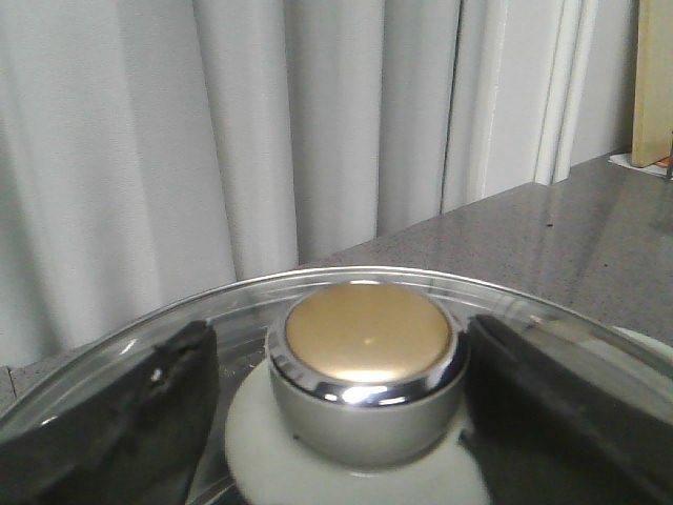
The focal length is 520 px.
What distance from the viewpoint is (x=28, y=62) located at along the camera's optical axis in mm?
349

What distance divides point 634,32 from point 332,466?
3.083 ft

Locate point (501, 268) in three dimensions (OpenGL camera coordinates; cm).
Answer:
(16.9, -3.9, -53.5)

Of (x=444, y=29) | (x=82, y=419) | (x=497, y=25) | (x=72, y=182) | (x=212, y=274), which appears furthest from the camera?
(x=497, y=25)

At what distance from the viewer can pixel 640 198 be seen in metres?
0.719

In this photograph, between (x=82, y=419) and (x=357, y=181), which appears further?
(x=357, y=181)

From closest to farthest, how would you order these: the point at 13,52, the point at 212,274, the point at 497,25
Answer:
1. the point at 13,52
2. the point at 212,274
3. the point at 497,25

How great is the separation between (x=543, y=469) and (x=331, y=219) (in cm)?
51.3

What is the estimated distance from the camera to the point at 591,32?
717 mm

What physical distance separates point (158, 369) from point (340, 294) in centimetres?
4.9

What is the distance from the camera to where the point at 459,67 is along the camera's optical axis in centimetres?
63.8

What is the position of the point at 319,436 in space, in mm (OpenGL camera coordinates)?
(-3, -38, -97)

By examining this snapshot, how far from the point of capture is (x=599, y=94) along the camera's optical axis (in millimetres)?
832

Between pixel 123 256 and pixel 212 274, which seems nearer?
pixel 123 256

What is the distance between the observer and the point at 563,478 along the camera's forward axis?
72mm

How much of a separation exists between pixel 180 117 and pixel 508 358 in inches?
14.51

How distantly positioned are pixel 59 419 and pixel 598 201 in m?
0.745

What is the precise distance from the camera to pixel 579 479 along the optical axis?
0.068 m

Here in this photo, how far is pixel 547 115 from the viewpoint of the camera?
2.478 feet

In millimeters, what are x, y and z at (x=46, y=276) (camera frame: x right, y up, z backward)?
(-234, -36, -421)

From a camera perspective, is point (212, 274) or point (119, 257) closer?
point (119, 257)

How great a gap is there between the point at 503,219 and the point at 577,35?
294 millimetres

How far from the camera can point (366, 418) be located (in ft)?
0.304
